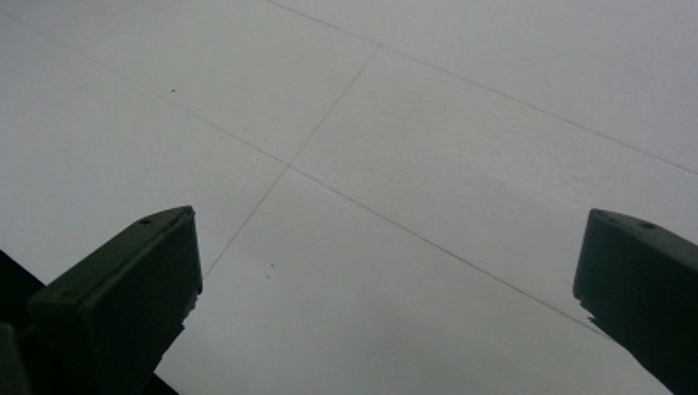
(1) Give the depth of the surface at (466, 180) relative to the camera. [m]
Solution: Approximately 0.187 m.
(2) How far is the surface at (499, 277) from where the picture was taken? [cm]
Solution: Approximately 16.8 cm.
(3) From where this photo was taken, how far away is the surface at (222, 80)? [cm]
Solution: Approximately 22.3 cm.
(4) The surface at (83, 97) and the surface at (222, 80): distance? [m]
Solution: Approximately 0.083 m.
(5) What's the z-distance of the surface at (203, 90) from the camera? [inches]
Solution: Approximately 8.7 in.
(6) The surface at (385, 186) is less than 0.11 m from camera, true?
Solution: No.
